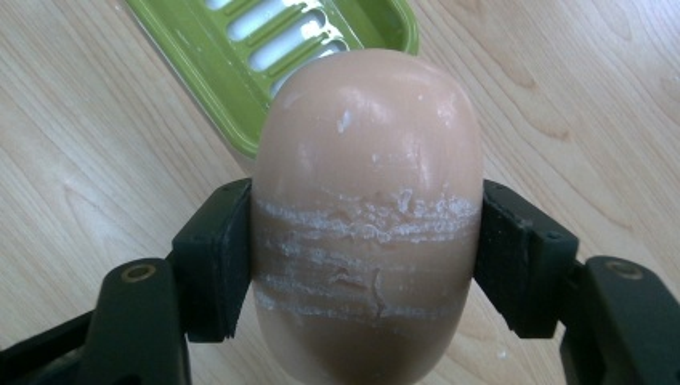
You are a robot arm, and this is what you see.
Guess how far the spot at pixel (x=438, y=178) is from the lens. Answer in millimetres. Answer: 77
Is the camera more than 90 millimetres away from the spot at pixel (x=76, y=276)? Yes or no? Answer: yes
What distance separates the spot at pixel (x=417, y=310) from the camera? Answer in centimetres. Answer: 8.2
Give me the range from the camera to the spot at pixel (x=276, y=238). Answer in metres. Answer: 0.082
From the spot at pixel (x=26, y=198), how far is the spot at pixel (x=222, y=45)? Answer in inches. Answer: 4.9
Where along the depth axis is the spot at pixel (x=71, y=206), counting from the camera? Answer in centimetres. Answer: 17.4
